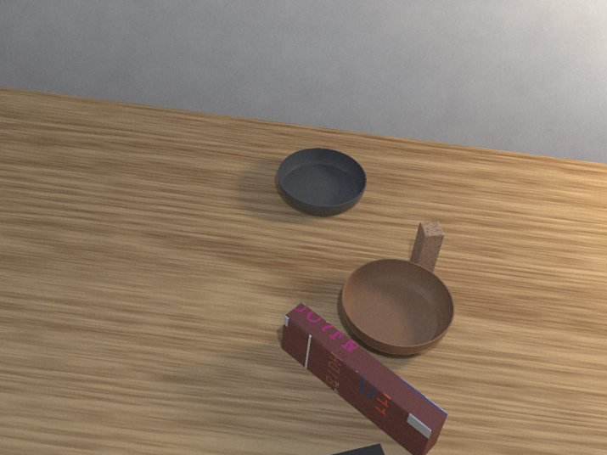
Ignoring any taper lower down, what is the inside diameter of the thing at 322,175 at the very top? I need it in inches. approximately 3.3in
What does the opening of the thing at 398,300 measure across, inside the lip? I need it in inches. approximately 3.6in
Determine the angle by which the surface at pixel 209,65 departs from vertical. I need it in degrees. approximately 0°
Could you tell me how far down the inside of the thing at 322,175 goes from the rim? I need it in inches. approximately 0.7in
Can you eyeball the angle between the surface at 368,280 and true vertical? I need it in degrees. approximately 33°
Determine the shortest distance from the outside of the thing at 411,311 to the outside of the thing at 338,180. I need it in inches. approximately 3.1in
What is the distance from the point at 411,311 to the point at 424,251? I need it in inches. approximately 2.1in
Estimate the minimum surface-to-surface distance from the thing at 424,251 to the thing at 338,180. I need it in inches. approximately 3.1in
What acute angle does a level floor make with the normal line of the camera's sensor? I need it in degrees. approximately 45°
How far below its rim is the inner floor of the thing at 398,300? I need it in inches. approximately 0.9in
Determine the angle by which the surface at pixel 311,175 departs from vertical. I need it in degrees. approximately 90°
